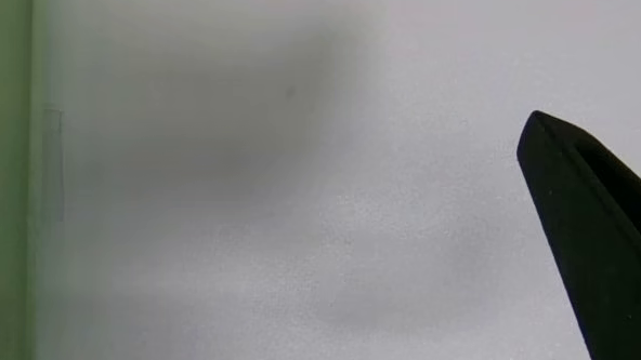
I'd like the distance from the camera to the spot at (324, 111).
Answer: 199 mm
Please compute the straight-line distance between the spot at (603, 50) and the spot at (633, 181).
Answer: 123 mm
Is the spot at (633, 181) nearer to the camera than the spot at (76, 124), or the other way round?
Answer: The spot at (633, 181)
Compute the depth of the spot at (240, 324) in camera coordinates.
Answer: 199 mm
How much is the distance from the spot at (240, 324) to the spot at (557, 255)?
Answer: 106 mm
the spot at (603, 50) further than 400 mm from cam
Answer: No
